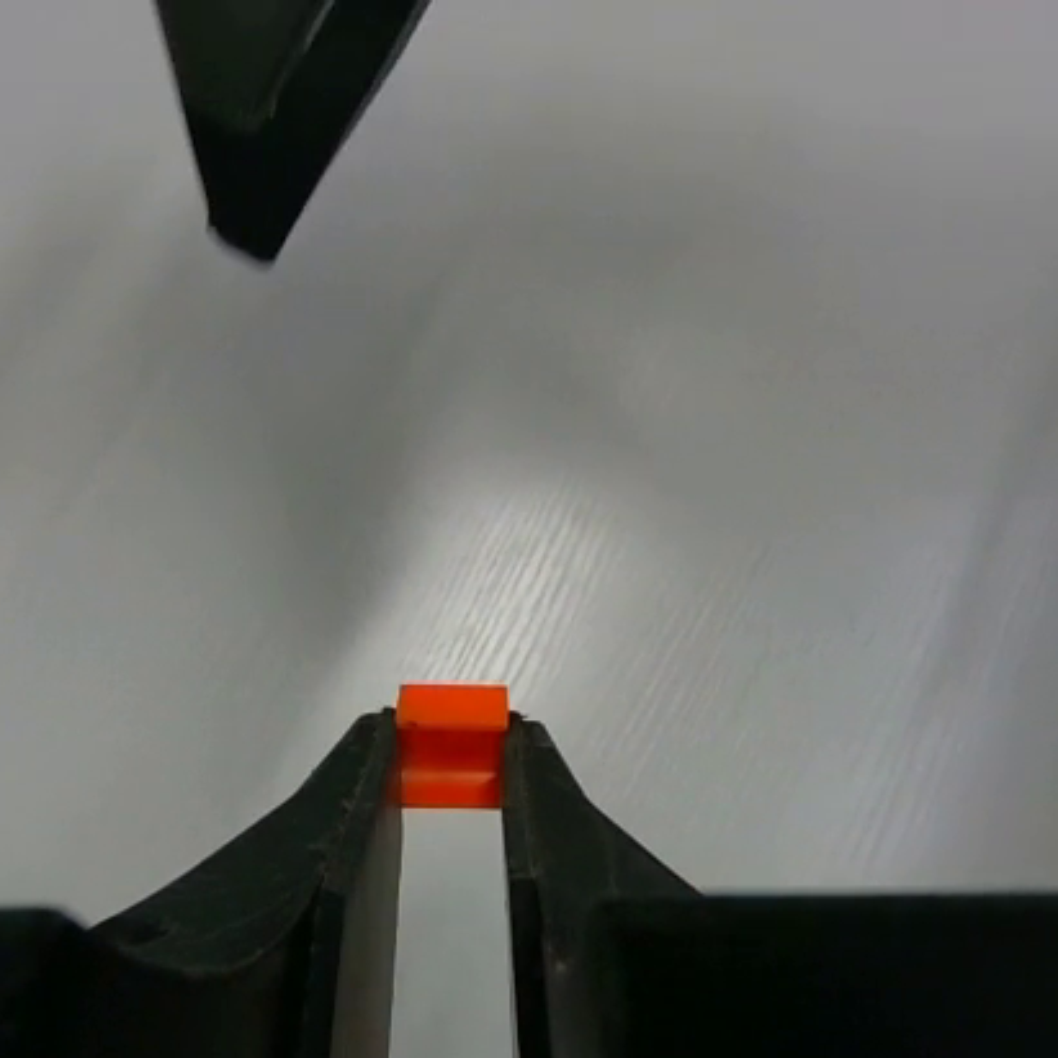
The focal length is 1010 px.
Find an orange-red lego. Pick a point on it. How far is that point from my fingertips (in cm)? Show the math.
Where the fingertips would meet: at (453, 744), depth ≈ 14.9 cm
Orange-red lego: at (451, 727), depth ≈ 14.2 cm
Ahead = object depth - fingertip depth = 14.2 - 14.9 = -0.7 cm
Right of the fingertips ≈ 0.0 cm
Down from the fingertips ≈ -0.3 cm
Distance = sqrt(ahead^2 + right^2 + down^2) = sqrt((-0.7)^2 + 0.0^2 + (-0.3)^2) = 0.8 cm
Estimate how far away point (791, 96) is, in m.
0.414
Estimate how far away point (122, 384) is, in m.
0.364
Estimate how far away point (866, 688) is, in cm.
35.3
